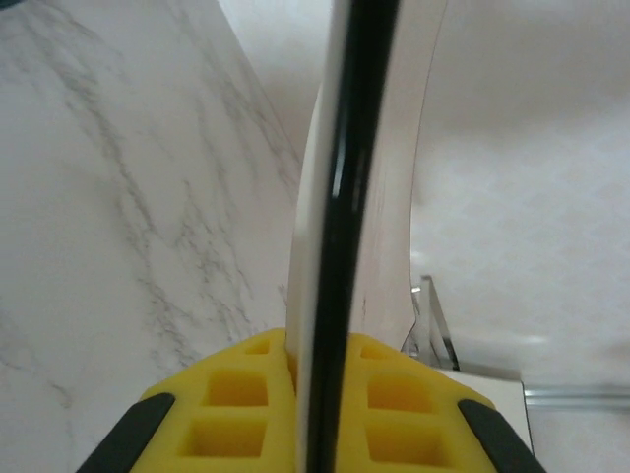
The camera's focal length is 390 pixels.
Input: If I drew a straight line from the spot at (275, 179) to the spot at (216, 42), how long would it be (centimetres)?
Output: 14.6
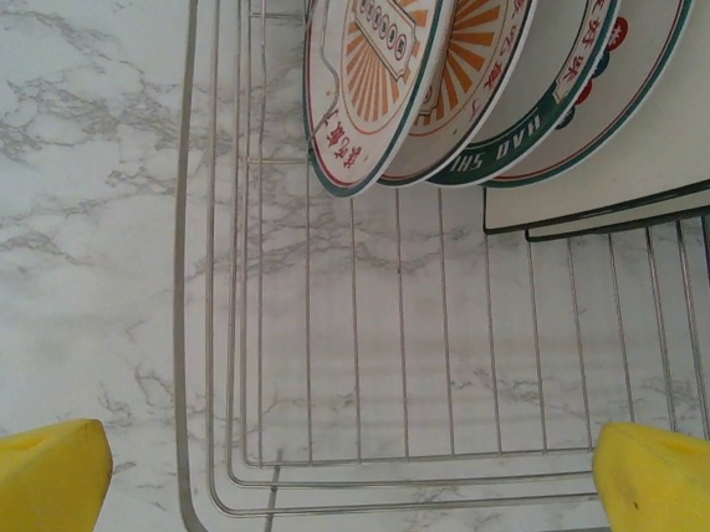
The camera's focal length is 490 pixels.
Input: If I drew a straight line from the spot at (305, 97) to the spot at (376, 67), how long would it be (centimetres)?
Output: 9.2
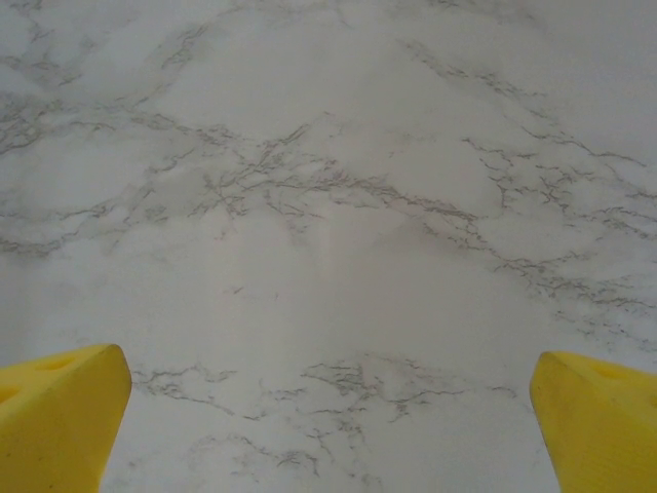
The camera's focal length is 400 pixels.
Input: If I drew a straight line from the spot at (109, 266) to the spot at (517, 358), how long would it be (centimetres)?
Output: 26.6
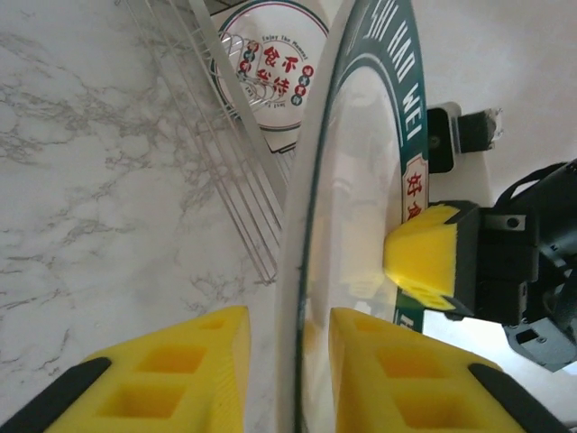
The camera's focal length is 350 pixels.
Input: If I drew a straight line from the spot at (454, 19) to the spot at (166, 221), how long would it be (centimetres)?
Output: 59.0
